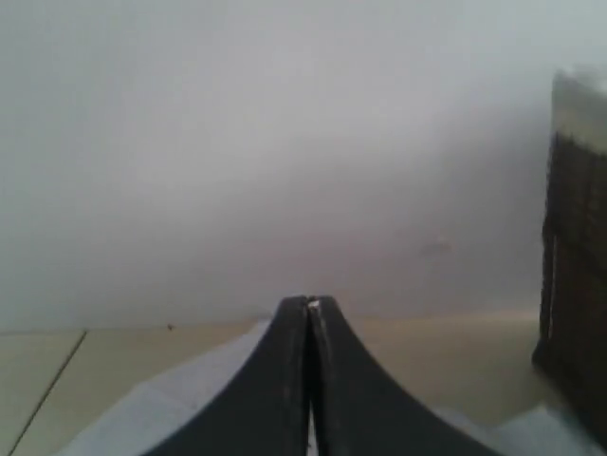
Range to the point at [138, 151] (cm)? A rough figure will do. About 58 centimetres.
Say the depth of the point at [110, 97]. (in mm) About 552 millimetres.
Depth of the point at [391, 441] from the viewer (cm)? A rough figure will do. About 6 centimetres.
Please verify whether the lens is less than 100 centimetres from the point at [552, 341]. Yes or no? Yes.
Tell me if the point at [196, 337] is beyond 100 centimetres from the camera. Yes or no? No.
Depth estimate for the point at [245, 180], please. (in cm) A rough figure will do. About 59 centimetres.
